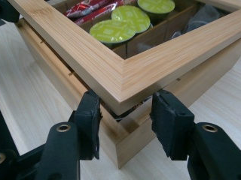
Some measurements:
Along the camera's viewing axis, the lid at (126, 101) is 0.080 m out.
Comparing the point at (204, 121) and the point at (107, 55), the smaller distance from the camera belongs to the point at (107, 55).
The point at (42, 54) lies at roughly 0.176 m from the camera.
Measured from the camera, the point at (4, 67) sits behind the point at (127, 140) by 0.166 m.
Of the point at (196, 25) and the point at (133, 143), nearest the camera position is the point at (133, 143).
